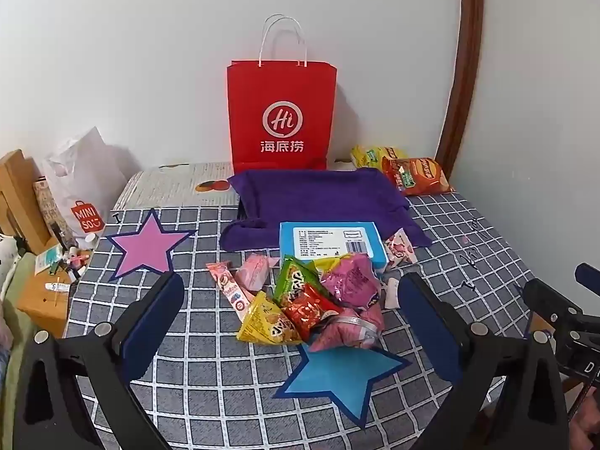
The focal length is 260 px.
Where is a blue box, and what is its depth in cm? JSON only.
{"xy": [308, 241], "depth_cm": 37.3}
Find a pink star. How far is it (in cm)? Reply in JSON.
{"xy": [145, 249], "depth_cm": 40.9}
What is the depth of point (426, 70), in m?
0.621
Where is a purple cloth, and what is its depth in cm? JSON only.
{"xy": [273, 198], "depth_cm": 55.0}
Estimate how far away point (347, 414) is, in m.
0.211
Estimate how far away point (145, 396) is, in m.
0.201
